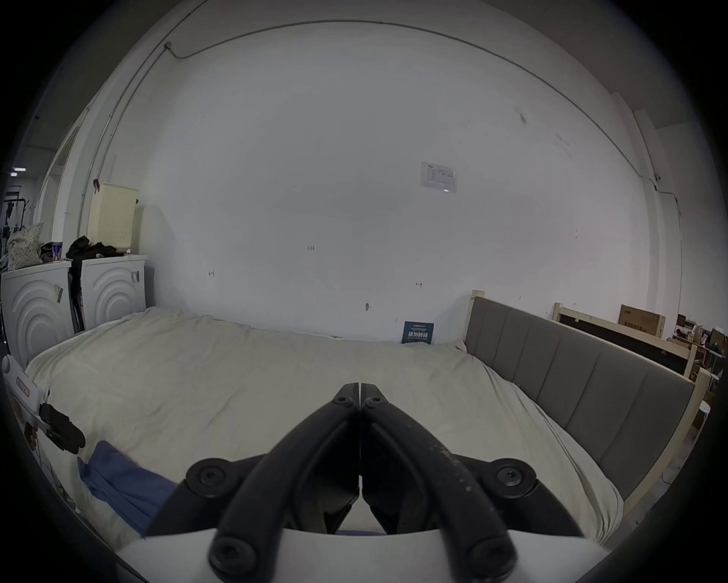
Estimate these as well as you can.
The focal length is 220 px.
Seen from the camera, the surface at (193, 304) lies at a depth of 114.4 cm.
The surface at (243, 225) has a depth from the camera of 109.6 cm.
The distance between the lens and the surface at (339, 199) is 109.7 cm.
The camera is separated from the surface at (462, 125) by 103.9 cm.
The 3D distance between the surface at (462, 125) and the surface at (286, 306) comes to 159.5 cm.
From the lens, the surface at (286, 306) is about 116.4 cm away.
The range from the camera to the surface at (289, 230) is 111.2 cm.
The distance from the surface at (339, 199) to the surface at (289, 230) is 32.6 cm.
